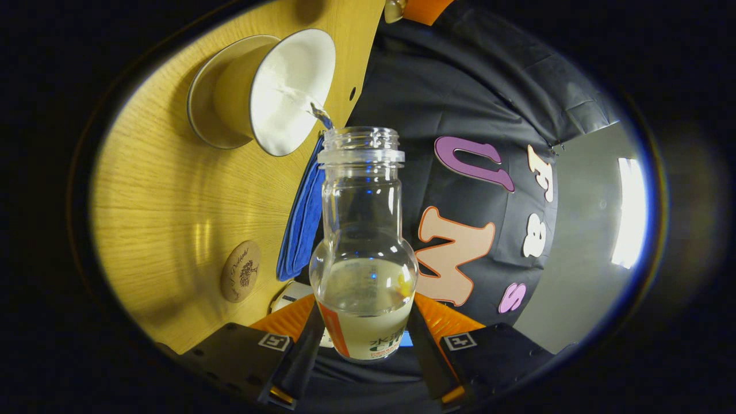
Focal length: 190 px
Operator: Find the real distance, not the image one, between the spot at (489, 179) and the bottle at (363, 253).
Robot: About 72.3 centimetres.
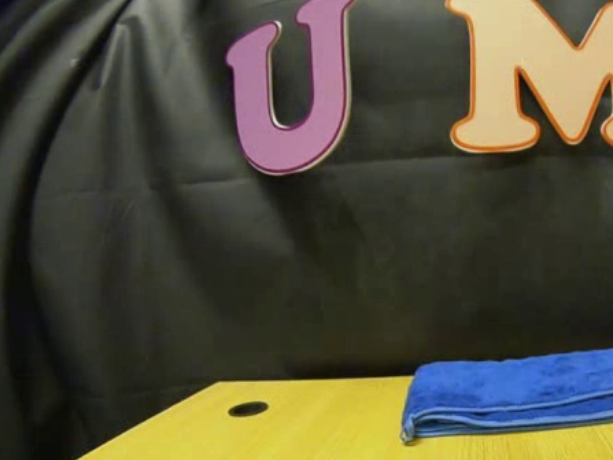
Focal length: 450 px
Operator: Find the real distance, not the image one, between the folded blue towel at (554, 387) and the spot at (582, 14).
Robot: About 60.9 centimetres.
